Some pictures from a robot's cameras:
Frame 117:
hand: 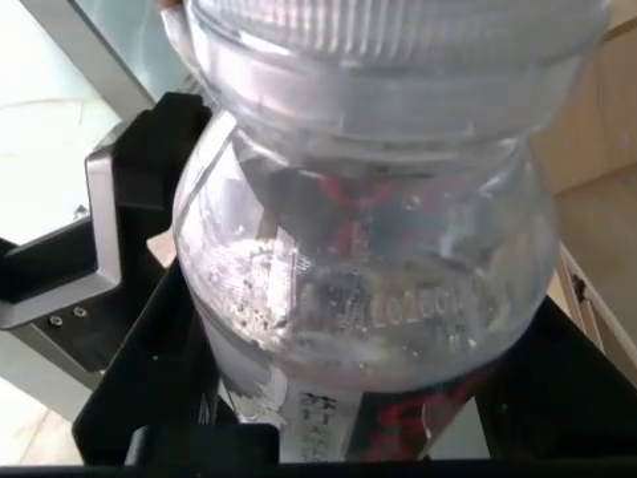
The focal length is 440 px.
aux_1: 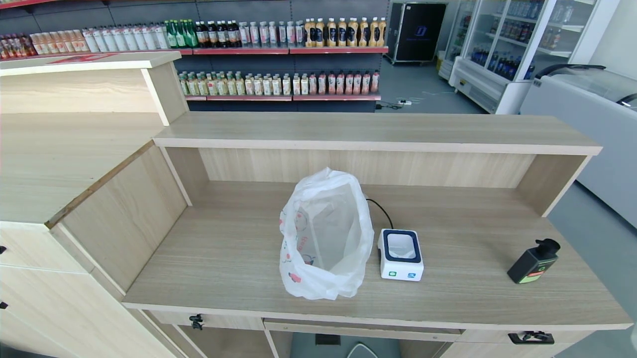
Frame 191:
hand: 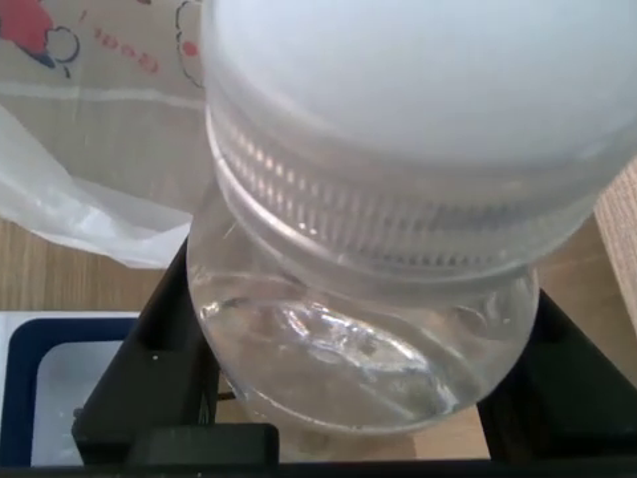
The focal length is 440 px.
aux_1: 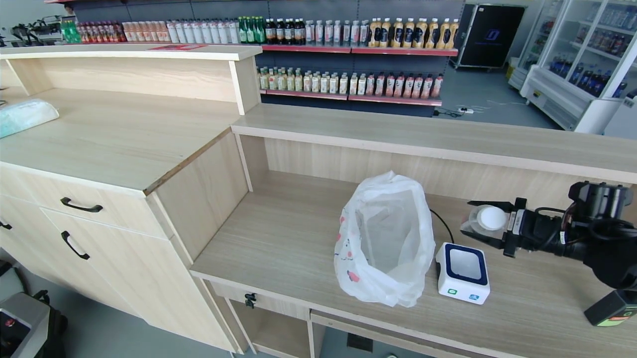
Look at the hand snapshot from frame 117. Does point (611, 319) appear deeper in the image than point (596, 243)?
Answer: no
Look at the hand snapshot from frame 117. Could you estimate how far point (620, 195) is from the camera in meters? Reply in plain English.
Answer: It's roughly 0.785 m from the lens.
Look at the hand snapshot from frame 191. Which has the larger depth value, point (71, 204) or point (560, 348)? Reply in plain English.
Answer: Point (71, 204), I'd say.
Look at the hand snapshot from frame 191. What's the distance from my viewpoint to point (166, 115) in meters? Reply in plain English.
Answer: Point (166, 115) sits about 0.358 m away.
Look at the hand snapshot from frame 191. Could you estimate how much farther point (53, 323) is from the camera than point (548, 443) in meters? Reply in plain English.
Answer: 0.126 m.
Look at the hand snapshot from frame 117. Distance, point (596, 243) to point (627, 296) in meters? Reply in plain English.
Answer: Close to 0.118 m.
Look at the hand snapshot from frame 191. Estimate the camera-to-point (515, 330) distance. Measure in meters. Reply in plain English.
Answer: The depth is 0.078 m.
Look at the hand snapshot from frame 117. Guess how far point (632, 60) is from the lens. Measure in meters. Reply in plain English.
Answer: About 0.704 m.
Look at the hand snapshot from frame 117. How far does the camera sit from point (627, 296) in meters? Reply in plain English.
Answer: Close to 0.651 m.
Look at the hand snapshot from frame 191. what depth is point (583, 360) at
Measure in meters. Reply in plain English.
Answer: The camera is 0.081 m from point (583, 360).
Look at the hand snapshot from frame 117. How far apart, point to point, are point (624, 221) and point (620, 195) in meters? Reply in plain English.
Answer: Estimated: 0.065 m.
